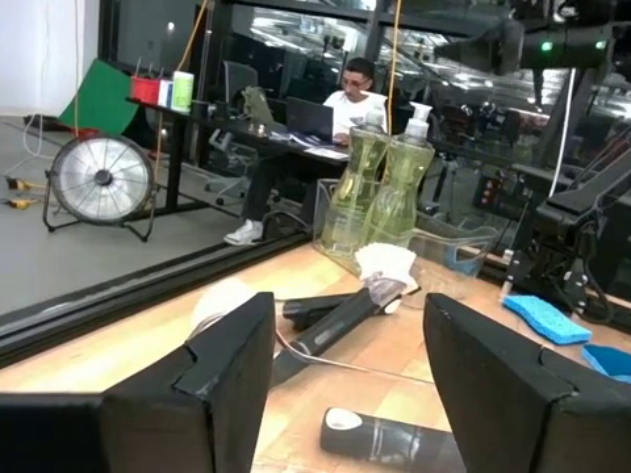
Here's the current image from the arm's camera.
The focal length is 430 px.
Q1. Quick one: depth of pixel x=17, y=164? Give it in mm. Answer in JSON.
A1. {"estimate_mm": 3664}

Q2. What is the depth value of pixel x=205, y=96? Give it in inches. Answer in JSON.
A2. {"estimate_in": 125.7}

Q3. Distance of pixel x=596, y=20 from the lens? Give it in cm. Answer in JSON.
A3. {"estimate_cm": 50.8}

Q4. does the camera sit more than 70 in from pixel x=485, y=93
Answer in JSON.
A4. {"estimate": true}

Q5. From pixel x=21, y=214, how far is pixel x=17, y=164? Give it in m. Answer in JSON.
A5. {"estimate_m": 1.236}

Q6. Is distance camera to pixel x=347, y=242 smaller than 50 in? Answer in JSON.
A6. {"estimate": true}

